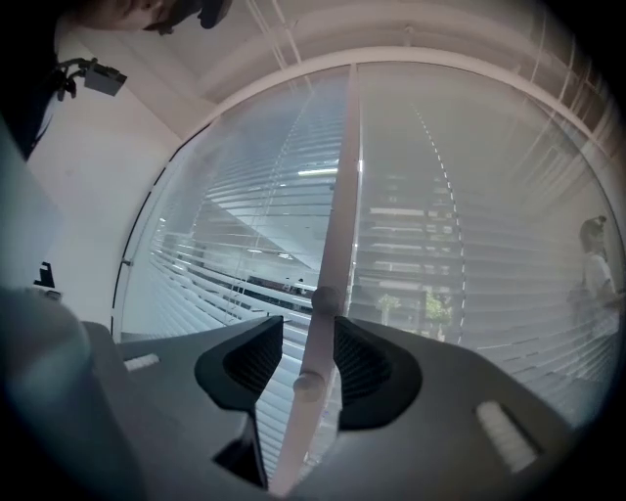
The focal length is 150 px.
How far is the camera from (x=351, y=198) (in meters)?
0.190

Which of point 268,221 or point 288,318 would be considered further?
point 268,221

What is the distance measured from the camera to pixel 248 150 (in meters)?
0.407

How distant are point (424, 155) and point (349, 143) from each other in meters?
0.131

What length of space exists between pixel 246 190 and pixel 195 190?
0.314 metres

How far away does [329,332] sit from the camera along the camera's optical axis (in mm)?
137

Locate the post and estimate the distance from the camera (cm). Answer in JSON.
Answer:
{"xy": [336, 215], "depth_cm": 18.7}

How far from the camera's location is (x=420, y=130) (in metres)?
0.205

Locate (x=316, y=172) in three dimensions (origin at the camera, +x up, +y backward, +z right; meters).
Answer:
(0.132, -0.260, 0.011)

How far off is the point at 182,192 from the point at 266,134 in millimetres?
443

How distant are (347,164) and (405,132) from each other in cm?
15.1

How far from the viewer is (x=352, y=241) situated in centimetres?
16.5

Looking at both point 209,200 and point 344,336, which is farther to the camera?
point 209,200

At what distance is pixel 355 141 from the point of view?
229 mm

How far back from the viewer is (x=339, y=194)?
0.198 m

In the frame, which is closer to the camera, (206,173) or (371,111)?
(371,111)

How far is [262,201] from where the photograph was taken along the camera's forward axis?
288 mm

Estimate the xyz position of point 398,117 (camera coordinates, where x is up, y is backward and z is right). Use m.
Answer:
(0.273, -0.235, 0.191)
